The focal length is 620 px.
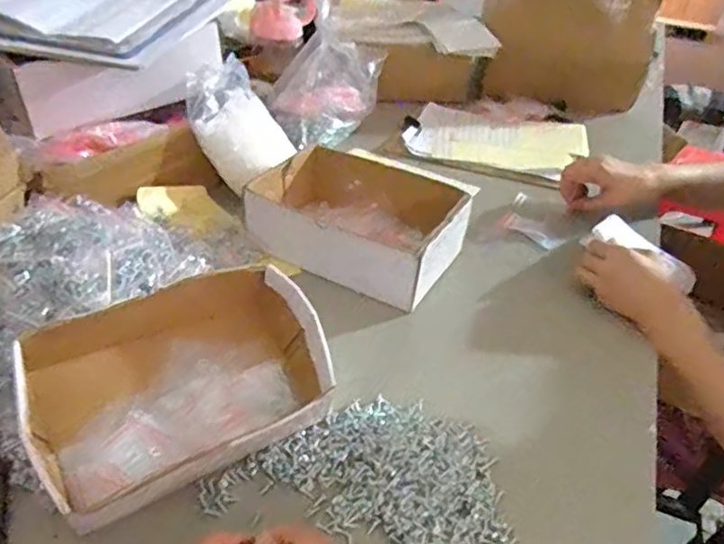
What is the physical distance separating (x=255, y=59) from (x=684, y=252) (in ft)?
2.926

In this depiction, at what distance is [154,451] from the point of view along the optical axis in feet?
1.775

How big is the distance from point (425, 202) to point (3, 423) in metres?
0.583

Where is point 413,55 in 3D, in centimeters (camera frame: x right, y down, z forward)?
(10.7, -44.7, 126.9)

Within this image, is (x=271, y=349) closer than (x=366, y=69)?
Yes

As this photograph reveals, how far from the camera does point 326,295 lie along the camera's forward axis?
2.569 ft

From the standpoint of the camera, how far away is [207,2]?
93.3cm

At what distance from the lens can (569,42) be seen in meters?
1.289

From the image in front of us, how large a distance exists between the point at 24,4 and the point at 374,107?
59.1 centimetres

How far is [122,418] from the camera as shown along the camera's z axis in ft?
1.834

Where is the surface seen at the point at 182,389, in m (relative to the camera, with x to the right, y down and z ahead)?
(-0.172, 0.113, 0.591)

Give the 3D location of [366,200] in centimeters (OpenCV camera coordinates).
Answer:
(0.7, -10.4, 89.6)

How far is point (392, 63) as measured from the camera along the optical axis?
49.98 inches

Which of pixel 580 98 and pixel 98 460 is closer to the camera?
pixel 98 460

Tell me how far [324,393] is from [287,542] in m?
0.154

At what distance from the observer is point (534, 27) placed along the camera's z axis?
1.301m

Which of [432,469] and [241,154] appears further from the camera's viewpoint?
[241,154]

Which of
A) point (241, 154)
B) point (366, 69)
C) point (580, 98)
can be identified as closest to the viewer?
point (241, 154)

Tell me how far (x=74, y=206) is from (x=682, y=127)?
7.720 feet

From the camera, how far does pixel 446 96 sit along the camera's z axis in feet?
4.399

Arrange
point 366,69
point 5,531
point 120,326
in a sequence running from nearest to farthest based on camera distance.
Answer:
point 5,531 → point 120,326 → point 366,69

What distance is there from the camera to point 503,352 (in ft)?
2.279

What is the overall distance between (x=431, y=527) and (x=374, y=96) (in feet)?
2.787
